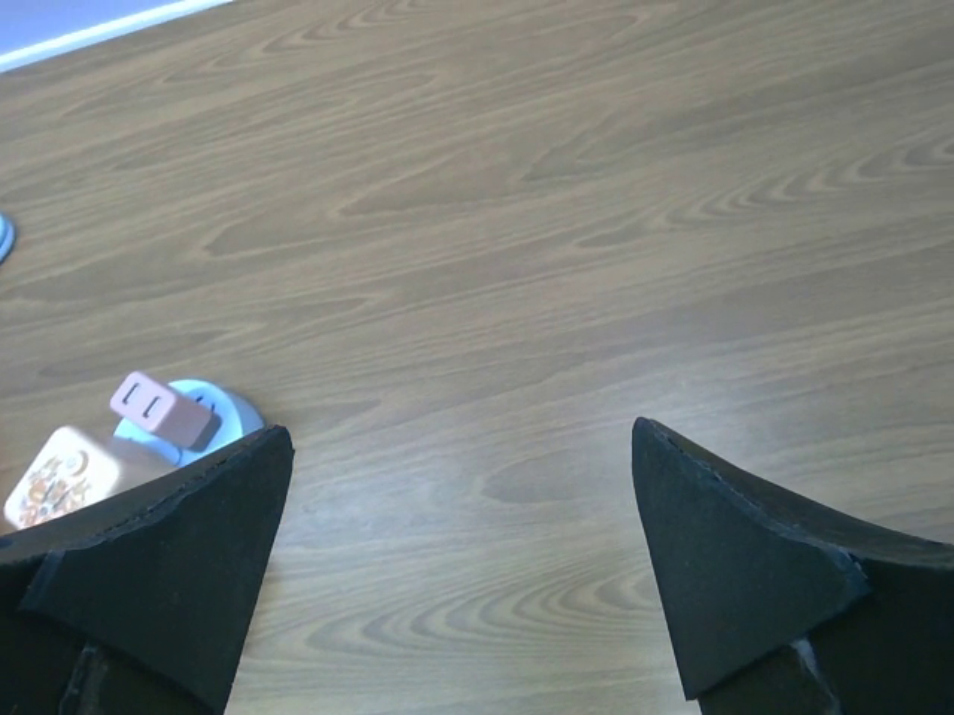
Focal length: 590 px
Query: Judging by the image, how wide do you think the small pink two-slot plug located at <151, 407> is?
Result: 2.7 centimetres
Query: Tell me the distance between the camera and the small pink two-slot plug located at <151, 407>.
Result: 32.3 centimetres
Query: Looking at this picture, how long is the small pink two-slot plug located at <151, 407>?
Result: 5.3 centimetres
